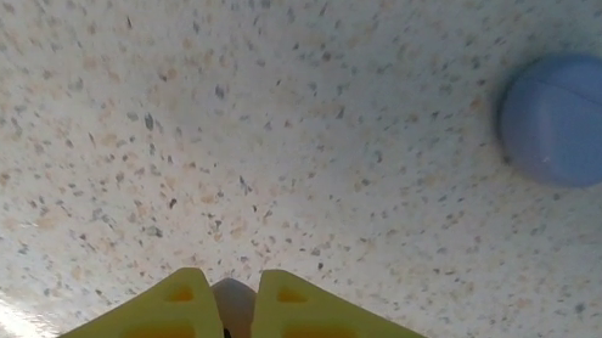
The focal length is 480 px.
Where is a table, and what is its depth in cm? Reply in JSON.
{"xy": [206, 44], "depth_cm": 16.5}
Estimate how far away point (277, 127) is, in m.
0.171
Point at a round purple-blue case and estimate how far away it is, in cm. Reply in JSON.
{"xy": [564, 119], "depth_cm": 16.4}
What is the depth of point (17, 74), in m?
0.157
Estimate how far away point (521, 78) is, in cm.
17.5
